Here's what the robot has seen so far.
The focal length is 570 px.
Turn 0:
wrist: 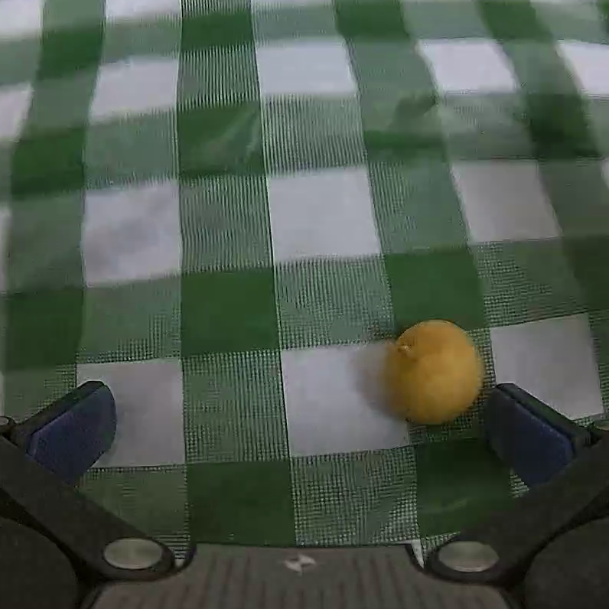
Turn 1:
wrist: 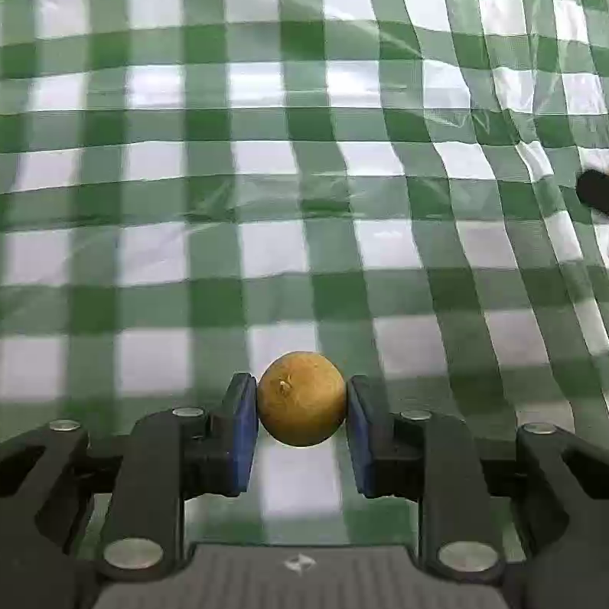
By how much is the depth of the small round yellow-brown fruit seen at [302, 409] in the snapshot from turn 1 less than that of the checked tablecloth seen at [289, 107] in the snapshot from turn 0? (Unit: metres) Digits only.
0.068
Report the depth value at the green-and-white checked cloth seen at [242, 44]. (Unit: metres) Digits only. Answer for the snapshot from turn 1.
0.338
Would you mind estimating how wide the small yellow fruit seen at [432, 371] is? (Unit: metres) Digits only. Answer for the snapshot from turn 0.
0.028
